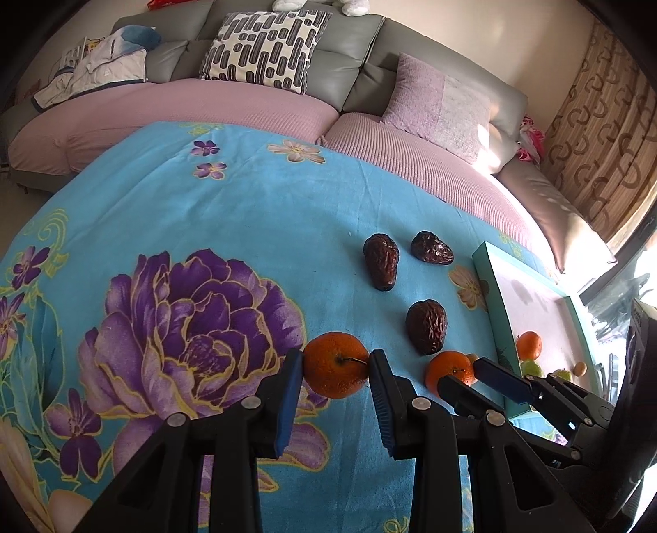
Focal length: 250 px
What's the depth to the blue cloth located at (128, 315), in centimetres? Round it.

13

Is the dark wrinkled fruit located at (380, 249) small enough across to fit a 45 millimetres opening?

Yes.

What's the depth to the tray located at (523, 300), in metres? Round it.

0.30

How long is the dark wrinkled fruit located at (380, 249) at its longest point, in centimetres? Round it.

5

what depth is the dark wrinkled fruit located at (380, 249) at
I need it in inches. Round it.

9

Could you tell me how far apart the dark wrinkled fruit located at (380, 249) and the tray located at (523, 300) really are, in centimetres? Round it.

27

